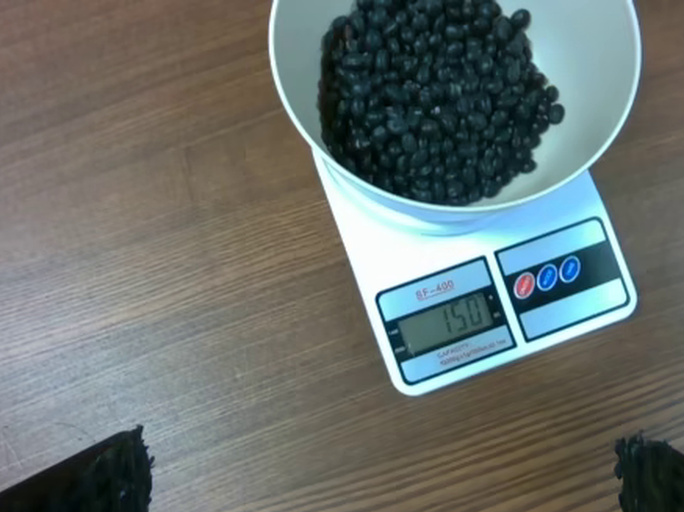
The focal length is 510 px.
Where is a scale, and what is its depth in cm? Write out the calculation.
Pixel: (484, 290)
Opposite edges: (358, 278), (598, 193)
Span in the image = √((598 − 358)² + (278 − 193)²) = 255 px
Actual span ≈ 15.0 cm
Depth = focal length × actual span / span in the image = 510 × 15.0 / 255 = 30.0 cm
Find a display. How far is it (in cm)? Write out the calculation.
Pixel: (460, 318)
Opposite edges: (405, 338), (487, 308)
Span in the image = √((487 − 405)² + (338 − 308)²) = 87 px
Actual span ≈ 5.0 cm
Depth = focal length × actual span / span in the image = 510 × 5.0 / 87 = 29.3 cm
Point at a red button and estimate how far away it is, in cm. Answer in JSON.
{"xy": [526, 281], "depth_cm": 29.3}
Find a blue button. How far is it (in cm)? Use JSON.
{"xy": [572, 265], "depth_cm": 29.5}
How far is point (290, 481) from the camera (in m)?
0.289
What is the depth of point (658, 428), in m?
0.300
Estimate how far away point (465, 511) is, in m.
0.289
